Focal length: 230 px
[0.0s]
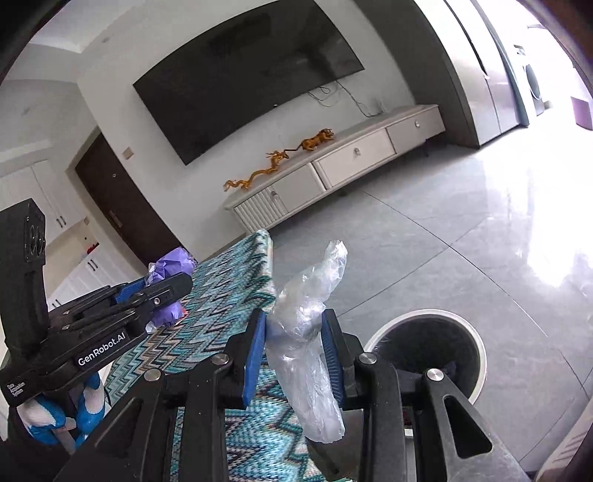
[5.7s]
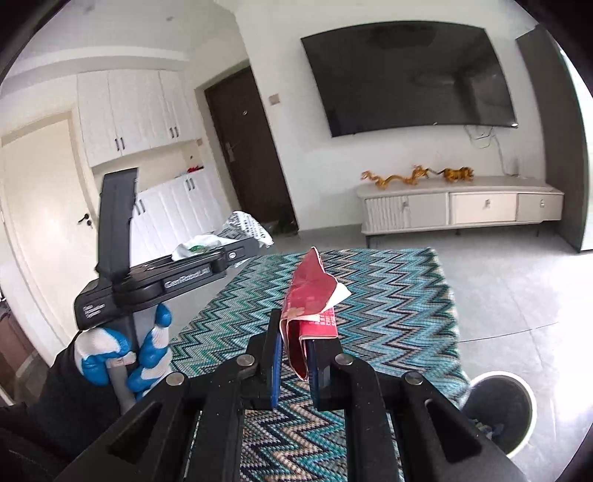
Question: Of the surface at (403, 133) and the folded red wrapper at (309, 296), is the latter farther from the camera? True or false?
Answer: False.

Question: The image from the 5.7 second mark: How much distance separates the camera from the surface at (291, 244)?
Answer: 2.030 meters.

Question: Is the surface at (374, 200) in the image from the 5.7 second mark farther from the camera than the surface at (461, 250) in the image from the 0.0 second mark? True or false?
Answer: True.

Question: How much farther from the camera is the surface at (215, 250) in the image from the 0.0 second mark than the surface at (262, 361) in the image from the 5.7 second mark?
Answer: 1.836 meters.

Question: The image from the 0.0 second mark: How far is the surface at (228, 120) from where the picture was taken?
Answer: 1.370 meters.

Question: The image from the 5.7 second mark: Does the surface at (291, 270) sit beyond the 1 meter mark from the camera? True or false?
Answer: False.

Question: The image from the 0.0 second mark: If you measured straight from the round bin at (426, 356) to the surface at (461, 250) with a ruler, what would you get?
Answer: 0.535 meters.

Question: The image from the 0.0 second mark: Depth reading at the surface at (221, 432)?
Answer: 0.048 meters.

